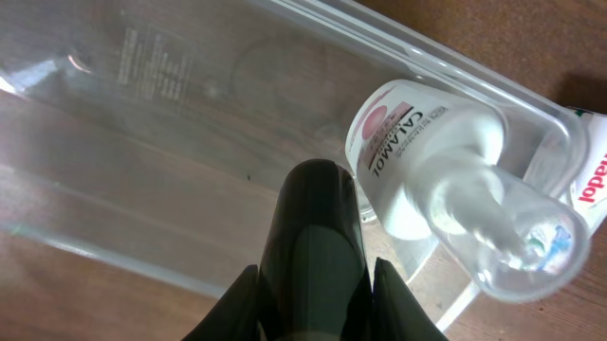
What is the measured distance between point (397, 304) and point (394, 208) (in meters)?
0.063

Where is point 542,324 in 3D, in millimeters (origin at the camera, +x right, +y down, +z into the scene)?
(226, 145, 284)

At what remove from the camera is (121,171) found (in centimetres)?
23.1

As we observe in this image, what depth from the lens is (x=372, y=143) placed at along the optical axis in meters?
0.140

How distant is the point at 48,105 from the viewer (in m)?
0.212

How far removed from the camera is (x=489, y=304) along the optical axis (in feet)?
0.906

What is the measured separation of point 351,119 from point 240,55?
3.35 inches

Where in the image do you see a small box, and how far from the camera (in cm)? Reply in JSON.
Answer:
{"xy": [592, 180], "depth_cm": 19.7}

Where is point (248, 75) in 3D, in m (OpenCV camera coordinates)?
(-0.034, -0.062, 0.203)

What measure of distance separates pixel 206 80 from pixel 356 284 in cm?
17.2

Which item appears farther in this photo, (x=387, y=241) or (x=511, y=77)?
(x=387, y=241)

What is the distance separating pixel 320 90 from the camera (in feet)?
0.675

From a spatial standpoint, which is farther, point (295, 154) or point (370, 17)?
point (295, 154)

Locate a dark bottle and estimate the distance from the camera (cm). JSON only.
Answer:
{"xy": [318, 218], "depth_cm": 9.1}

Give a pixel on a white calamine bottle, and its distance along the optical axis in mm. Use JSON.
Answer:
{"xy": [408, 151], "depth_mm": 118}

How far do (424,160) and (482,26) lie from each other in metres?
0.134

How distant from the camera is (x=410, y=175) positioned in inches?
4.55

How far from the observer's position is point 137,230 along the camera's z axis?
251mm

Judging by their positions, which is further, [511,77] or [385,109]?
[511,77]

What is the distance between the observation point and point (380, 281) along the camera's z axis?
0.075m
